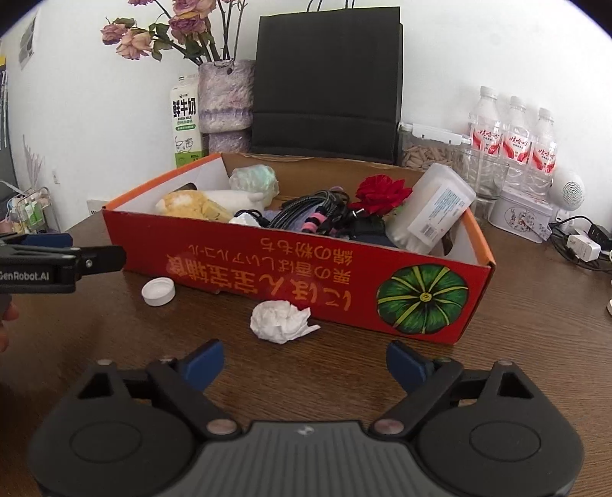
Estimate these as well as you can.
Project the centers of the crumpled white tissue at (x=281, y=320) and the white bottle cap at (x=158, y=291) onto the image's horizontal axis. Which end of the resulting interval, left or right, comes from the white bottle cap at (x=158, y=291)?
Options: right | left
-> left
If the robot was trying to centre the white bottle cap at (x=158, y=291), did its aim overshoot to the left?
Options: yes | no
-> no
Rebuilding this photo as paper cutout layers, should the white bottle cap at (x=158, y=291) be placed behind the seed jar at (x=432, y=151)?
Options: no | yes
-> no
